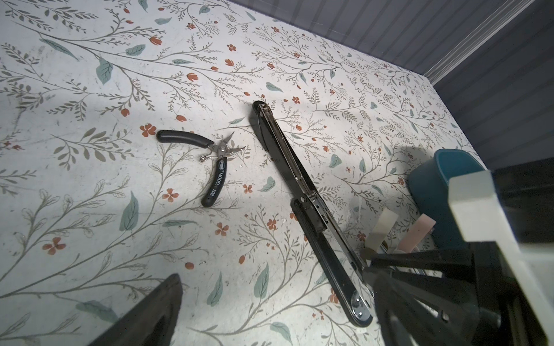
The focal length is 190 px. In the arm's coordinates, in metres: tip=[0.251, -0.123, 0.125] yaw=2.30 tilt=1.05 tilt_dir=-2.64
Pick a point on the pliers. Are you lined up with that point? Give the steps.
Pliers: at (168, 136)
Where the gripper would land, going straight down: (231, 292)
Offset right in the image ≈ -0.089 m
Offset up in the image ≈ 0.141 m
Image right, in the arm's axes = (cos(yaw), sin(yaw)) = (cos(2.30), sin(2.30)) = (-0.666, 0.746)
Image up, in the arm's axes = (-sin(yaw), cos(yaw)) = (-0.746, -0.666)
Move = offset right * image right + offset up * image up = -0.089 * (-0.666, 0.746) + 0.141 * (-0.746, -0.666) = (-0.046, -0.160) m
New position = tip + move = (0.251, -0.123) + (-0.046, -0.160) = (0.205, -0.283) m
Length of the move = sqrt((-0.046)^2 + (-0.160)^2) = 0.166 m
Lined up (within 0.02 m)? 0.166 >= 0.02, so no
